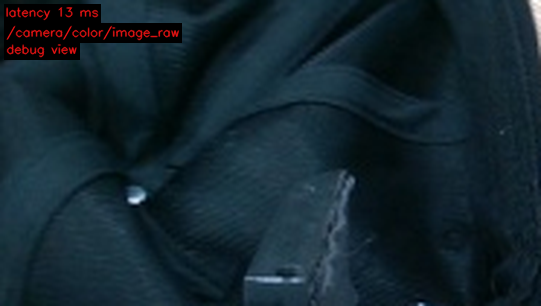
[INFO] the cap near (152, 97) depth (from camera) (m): 0.19
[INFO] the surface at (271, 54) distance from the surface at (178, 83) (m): 0.03
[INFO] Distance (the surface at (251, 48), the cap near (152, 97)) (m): 0.03
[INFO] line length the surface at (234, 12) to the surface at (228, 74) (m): 0.02
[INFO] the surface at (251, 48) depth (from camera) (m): 0.19
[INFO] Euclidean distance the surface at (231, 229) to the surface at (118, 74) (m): 0.07
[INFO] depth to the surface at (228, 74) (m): 0.18
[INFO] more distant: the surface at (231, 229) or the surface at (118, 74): surface at (118, 74)
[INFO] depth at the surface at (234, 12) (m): 0.19
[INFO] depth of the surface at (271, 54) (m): 0.18
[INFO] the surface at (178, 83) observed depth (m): 0.19
